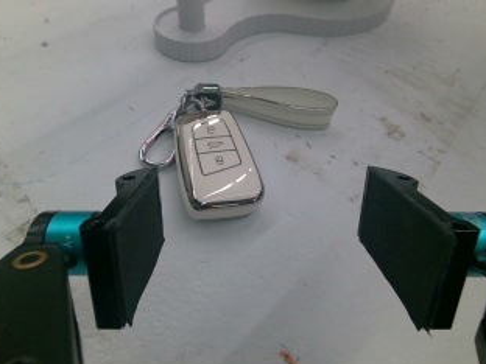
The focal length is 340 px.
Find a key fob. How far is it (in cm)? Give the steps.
Location: (218, 175)
Edges: (178, 170), (251, 158)
Size in the image = √((251 − 178)² + (170 − 158)²) = 74 px
Real size ≈ 3.9 cm
Distance from the camera = focal length × real size ÷ size in the image = 340 × 3.9 ÷ 74 = 17.9 cm
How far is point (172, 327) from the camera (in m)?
0.145
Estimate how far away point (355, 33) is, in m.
0.289
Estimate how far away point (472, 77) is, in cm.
26.5
